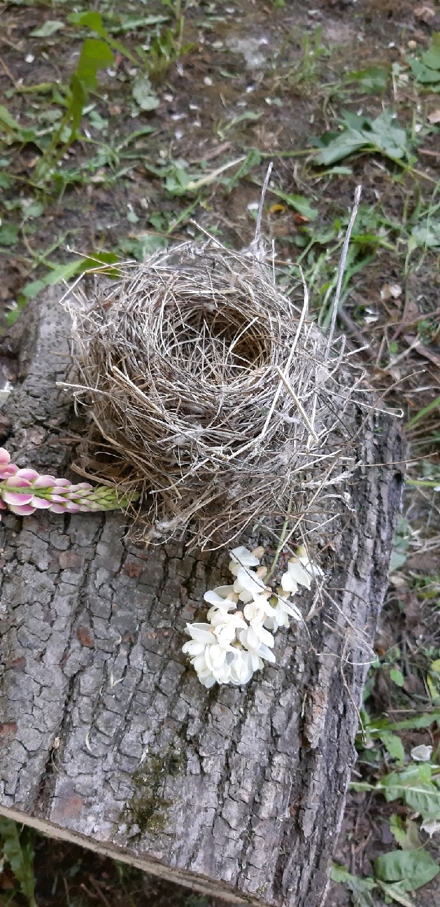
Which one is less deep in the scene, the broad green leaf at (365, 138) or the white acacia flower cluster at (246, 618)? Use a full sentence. Of the white acacia flower cluster at (246, 618) and the broad green leaf at (365, 138), the one nearer the lens is the white acacia flower cluster.
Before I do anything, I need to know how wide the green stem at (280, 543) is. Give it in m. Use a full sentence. For the green stem at (280, 543), the width is 0.002m.
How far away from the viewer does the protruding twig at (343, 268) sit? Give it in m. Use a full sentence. The protruding twig at (343, 268) is at a depth of 0.372m.
